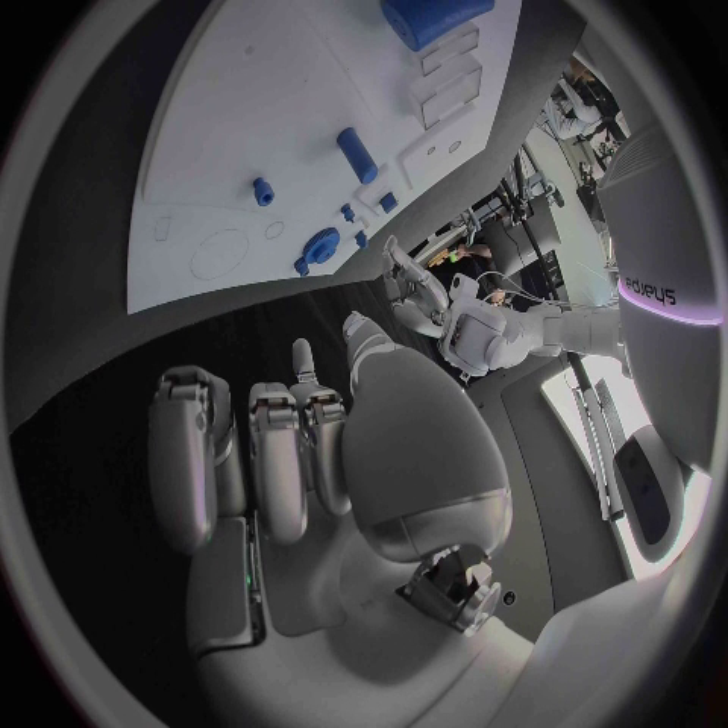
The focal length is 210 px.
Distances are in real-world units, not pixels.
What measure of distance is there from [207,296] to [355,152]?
21.4 cm

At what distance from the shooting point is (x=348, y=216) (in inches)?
9.45

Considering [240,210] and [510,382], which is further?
[510,382]

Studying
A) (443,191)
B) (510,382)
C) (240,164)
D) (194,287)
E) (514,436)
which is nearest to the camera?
(240,164)

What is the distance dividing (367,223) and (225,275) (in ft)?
0.75

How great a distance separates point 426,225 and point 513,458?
5.561 ft

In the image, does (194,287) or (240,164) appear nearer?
(240,164)

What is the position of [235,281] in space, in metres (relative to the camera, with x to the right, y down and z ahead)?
(-0.156, -0.083, 0.221)

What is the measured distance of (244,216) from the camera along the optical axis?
0.481 ft

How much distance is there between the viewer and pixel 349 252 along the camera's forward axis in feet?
1.31

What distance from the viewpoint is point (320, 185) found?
168 millimetres

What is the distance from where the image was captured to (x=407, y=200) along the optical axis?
320 millimetres

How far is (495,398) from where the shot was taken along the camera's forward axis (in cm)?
195.4

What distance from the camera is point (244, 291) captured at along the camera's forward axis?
0.27 meters

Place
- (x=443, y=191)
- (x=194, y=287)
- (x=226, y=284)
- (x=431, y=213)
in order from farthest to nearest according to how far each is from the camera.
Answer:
(x=431, y=213) > (x=443, y=191) > (x=226, y=284) > (x=194, y=287)

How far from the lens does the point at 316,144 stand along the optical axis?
0.12 metres

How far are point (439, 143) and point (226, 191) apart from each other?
0.813 ft

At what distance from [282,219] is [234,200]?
0.08m

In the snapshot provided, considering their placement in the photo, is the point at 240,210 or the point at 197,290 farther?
the point at 197,290

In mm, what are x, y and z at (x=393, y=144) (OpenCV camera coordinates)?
(37, -190, 171)

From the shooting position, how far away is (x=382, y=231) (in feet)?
1.35

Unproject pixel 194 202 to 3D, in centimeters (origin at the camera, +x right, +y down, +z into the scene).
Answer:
(-10.5, -8.2, 8.8)

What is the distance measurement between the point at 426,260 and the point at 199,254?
79.14 inches
